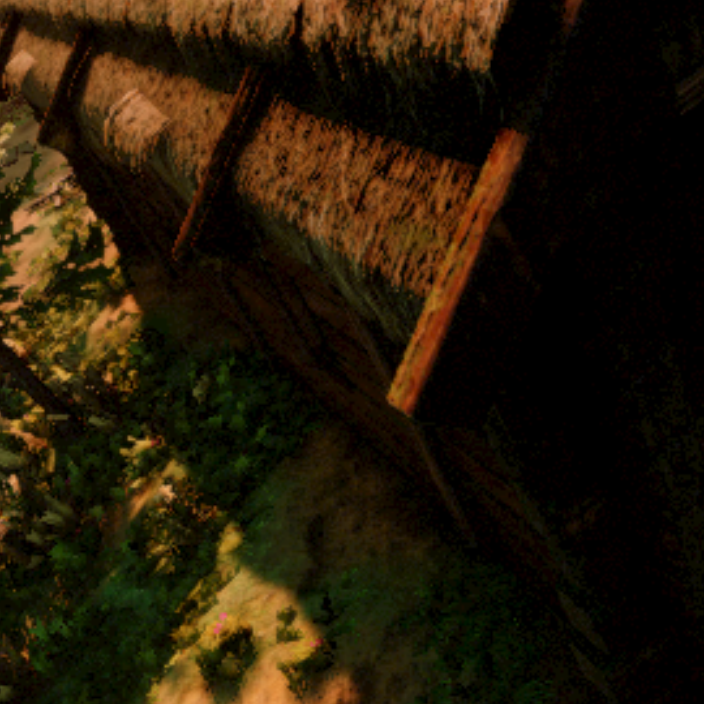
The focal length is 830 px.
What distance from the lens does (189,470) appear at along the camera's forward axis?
377 inches

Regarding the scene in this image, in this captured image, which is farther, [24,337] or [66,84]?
[24,337]

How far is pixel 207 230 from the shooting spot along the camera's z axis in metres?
4.21

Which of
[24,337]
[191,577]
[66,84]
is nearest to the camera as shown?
[66,84]

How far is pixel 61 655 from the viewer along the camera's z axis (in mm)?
8266

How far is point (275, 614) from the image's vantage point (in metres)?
6.87

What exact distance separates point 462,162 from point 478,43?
418 mm

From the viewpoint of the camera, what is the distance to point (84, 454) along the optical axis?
37.6ft

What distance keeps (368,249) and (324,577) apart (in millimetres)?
4389

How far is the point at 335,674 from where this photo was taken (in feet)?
20.3

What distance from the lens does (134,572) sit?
858 centimetres

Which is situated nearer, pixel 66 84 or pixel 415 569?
pixel 415 569

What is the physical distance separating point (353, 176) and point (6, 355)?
8.78 metres

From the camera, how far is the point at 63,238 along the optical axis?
665 inches

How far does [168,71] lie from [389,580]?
3989mm

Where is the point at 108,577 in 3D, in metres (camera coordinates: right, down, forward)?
(-2.27, 2.15, 8.98)

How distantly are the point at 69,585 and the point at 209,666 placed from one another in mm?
3081

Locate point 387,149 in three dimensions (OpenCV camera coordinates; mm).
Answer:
(148, -774, 3137)

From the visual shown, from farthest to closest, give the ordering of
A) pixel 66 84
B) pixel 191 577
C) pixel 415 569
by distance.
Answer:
1. pixel 191 577
2. pixel 66 84
3. pixel 415 569

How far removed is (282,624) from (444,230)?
4768 millimetres

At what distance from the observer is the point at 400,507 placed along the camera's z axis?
7181mm

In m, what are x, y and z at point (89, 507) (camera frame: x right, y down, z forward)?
(-2.88, 1.72, 10.50)

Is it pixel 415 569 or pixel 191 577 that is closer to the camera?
pixel 415 569
